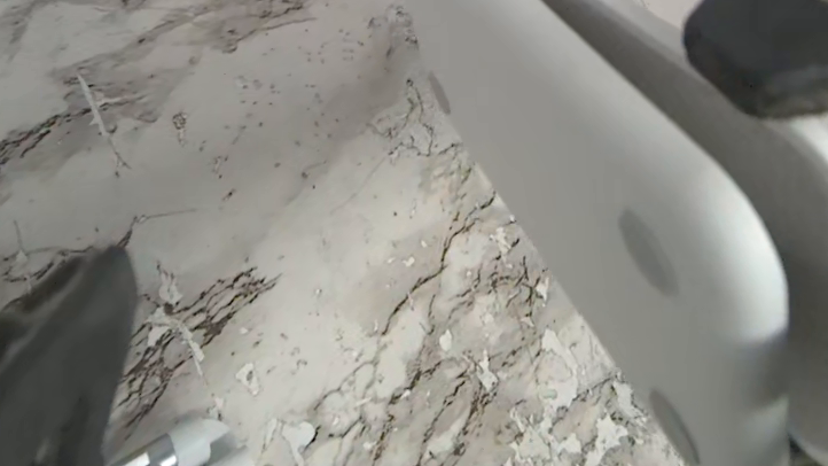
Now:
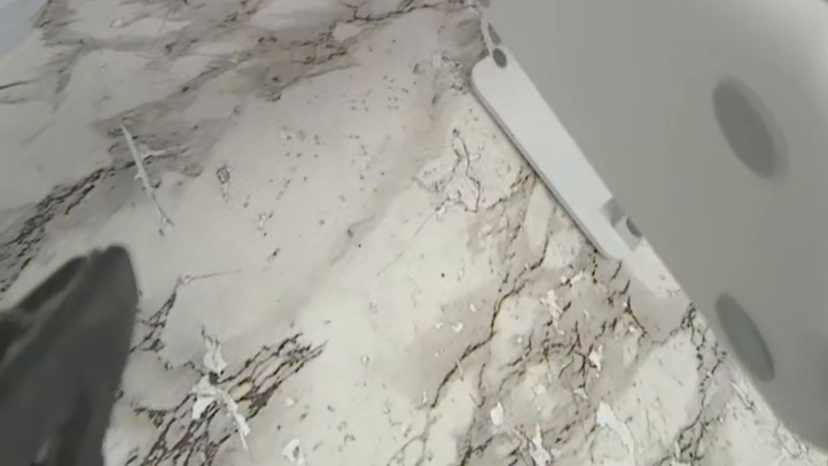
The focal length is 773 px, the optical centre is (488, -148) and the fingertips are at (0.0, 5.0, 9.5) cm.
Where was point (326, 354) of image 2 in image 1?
[279, 286]
